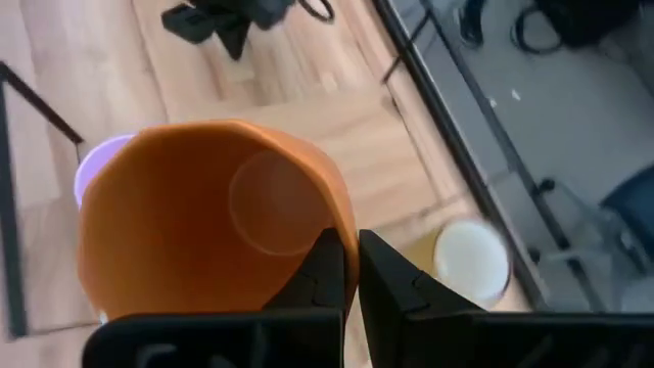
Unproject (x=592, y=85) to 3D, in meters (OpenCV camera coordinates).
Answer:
(1.555, -0.587, 1.912)

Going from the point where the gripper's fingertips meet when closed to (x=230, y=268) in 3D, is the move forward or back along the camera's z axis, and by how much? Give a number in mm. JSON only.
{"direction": "forward", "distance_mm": 38}

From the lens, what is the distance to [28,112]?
40.5 cm

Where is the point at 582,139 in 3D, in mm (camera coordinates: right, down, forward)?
(1370, -248, 1745)

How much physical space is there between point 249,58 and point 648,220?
1390 millimetres

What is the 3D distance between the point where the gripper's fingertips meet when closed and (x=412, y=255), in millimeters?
336

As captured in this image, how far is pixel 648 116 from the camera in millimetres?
1929

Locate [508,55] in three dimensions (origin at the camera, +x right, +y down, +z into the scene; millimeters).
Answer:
(1028, -733, 1848)

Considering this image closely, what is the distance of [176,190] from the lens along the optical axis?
5.08 inches

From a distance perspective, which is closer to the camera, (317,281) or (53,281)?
(317,281)

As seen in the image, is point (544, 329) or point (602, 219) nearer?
point (544, 329)

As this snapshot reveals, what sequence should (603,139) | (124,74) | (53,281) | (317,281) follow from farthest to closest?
(603,139), (124,74), (53,281), (317,281)

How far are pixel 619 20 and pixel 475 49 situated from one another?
853 millimetres

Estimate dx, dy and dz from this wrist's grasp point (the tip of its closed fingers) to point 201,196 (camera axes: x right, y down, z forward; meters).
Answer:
(-0.064, -0.014, 0.034)

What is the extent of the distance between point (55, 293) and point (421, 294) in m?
0.436

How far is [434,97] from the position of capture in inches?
21.66

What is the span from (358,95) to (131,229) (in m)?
0.405

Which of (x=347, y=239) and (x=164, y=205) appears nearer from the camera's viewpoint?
(x=347, y=239)

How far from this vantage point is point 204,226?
14.7cm

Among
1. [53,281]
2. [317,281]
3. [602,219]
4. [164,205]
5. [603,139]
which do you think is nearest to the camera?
[317,281]

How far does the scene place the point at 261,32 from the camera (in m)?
0.525

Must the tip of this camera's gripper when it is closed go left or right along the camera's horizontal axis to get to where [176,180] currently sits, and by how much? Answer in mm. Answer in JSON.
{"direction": "left", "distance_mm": 68}

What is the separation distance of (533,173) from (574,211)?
266mm

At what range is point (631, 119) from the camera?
6.188 ft

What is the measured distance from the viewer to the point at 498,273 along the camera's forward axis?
347mm

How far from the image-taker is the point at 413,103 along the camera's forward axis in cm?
54.8

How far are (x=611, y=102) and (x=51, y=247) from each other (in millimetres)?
2548
